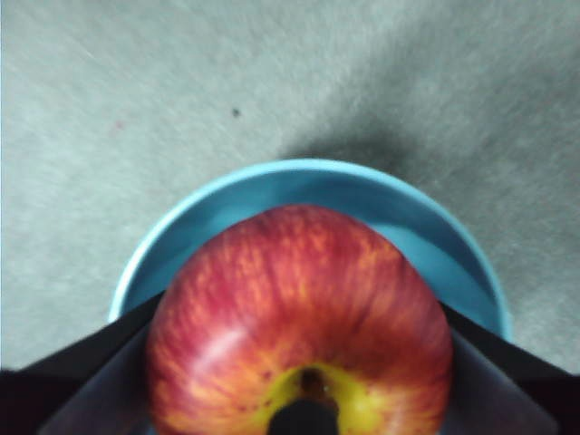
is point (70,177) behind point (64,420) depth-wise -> yes
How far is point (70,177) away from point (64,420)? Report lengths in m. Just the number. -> 0.128
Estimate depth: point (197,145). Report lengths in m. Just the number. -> 0.171
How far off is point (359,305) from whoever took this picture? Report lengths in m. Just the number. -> 0.078
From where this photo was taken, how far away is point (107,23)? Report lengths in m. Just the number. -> 0.168
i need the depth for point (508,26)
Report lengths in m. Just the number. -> 0.162
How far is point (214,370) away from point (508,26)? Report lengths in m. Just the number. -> 0.168
